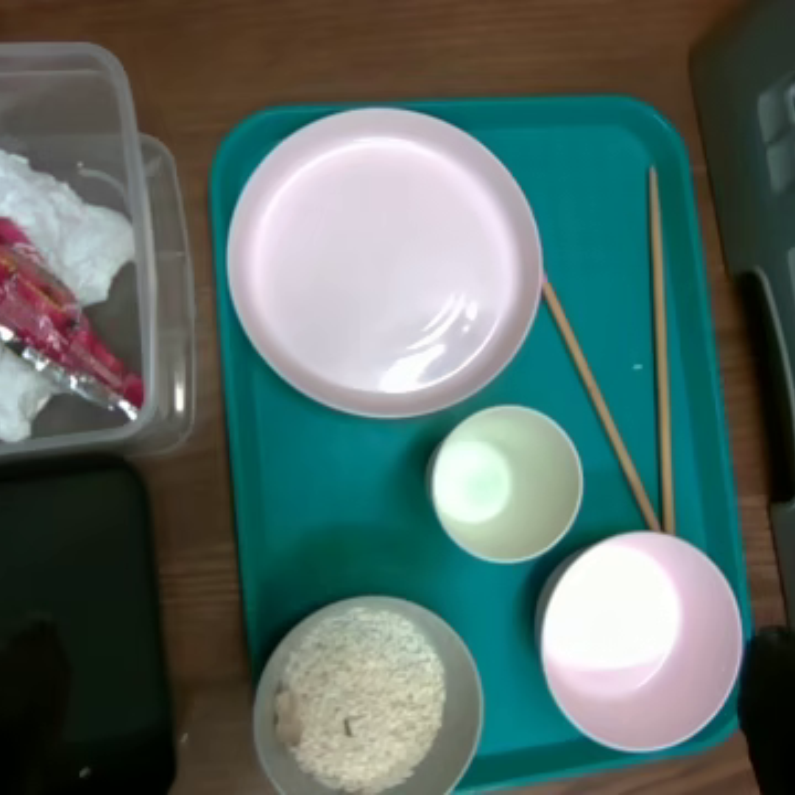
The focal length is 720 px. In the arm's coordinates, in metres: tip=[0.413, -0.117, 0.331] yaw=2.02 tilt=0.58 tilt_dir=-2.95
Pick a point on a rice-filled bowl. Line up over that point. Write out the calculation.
Rice-filled bowl: pixel (369, 698)
Where the gripper would land: (310, 513)
Offset right in the picture ≈ 0.035 m
Offset up in the picture ≈ -0.102 m
Picture right, in the arm's axes = (cos(yaw), sin(yaw)) = (cos(2.02), sin(2.02)) = (-0.434, 0.901)
Picture up, in the arm's axes = (-sin(yaw), cos(yaw)) = (-0.901, -0.434)
Move = offset right × picture right + offset up × picture up = 0.035 × (-0.434, 0.901) + (-0.102) × (-0.901, -0.434) = (0.077, 0.076) m
Goal = tip + move = (0.413, -0.117) + (0.077, 0.076) = (0.490, -0.041) m
Length of the move = √(0.077² + 0.076²) = 0.108 m
Lined up to begin with (within 0.02 m)? 0.108 ≥ 0.02, so no
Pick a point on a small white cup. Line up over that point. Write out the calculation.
Small white cup: pixel (506, 471)
Where the gripper would land: (310, 513)
Offset right in the picture ≈ 0.115 m
Offset up in the picture ≈ 0.027 m
Picture right, in the arm's axes = (cos(yaw), sin(yaw)) = (cos(2.02), sin(2.02)) = (-0.434, 0.901)
Picture up, in the arm's axes = (-sin(yaw), cos(yaw)) = (-0.901, -0.434)
Move = offset right × picture right + offset up × picture up = 0.115 × (-0.434, 0.901) + 0.027 × (-0.901, -0.434) = (-0.074, 0.092) m
Goal = tip + move = (0.413, -0.117) + (-0.074, 0.092) = (0.339, -0.025) m
Length of the move = √((-0.074)² + 0.092²) = 0.118 m
Lined up to begin with (within 0.02 m)? 0.118 ≥ 0.02, so no
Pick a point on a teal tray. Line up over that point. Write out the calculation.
Teal tray: pixel (345, 539)
Where the gripper would land: (310, 513)
Offset right in the picture ≈ 0.021 m
Offset up in the picture ≈ -0.014 m
Picture right, in the arm's axes = (cos(yaw), sin(yaw)) = (cos(2.02), sin(2.02)) = (-0.434, 0.901)
Picture up, in the arm's axes = (-sin(yaw), cos(yaw)) = (-0.901, -0.434)
Move = offset right × picture right + offset up × picture up = 0.021 × (-0.434, 0.901) + (-0.014) × (-0.901, -0.434) = (0.003, 0.025) m
Goal = tip + move = (0.413, -0.117) + (0.003, 0.025) = (0.416, -0.092) m
Length of the move = √(0.003² + 0.025²) = 0.025 m
Lined up to begin with (within 0.02 m)? 0.025 ≥ 0.02, so no
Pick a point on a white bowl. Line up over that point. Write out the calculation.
White bowl: pixel (639, 610)
Where the gripper would land: (310, 513)
Offset right in the picture ≈ 0.202 m
Offset up in the picture ≈ -0.057 m
Picture right, in the arm's axes = (cos(yaw), sin(yaw)) = (cos(2.02), sin(2.02)) = (-0.434, 0.901)
Picture up, in the arm's axes = (-sin(yaw), cos(yaw)) = (-0.901, -0.434)
Move = offset right × picture right + offset up × picture up = 0.202 × (-0.434, 0.901) + (-0.057) × (-0.901, -0.434) = (-0.036, 0.207) m
Goal = tip + move = (0.413, -0.117) + (-0.036, 0.207) = (0.377, 0.090) m
Length of the move = √((-0.036)² + 0.207²) = 0.210 m
Lined up to begin with (within 0.02 m)? 0.210 ≥ 0.02, so no
